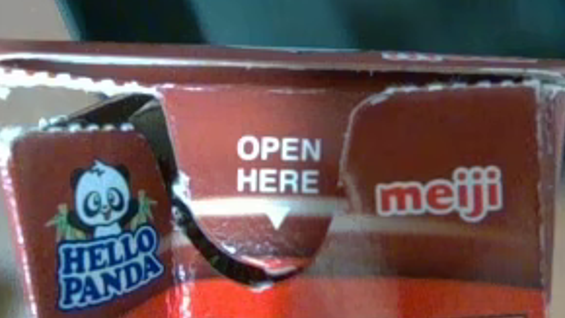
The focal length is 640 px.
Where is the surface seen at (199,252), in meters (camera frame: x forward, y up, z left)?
(0.073, -0.011, 0.009)

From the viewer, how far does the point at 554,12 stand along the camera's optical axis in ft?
0.876

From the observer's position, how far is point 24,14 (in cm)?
25.4

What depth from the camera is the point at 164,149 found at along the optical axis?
0.072m

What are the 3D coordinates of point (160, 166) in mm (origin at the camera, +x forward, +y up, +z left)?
(73, -1, 13)

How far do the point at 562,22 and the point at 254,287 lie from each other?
241 mm

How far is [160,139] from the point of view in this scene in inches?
2.85

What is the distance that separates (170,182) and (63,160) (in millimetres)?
12

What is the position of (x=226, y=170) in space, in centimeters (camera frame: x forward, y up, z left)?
(7.2, -0.1, 0.6)

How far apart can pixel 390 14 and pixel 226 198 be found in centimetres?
21.1

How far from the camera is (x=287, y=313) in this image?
70 millimetres

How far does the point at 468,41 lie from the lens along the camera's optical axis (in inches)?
10.53

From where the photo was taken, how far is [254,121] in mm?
71

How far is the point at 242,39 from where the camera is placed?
0.853ft

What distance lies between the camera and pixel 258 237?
0.234ft
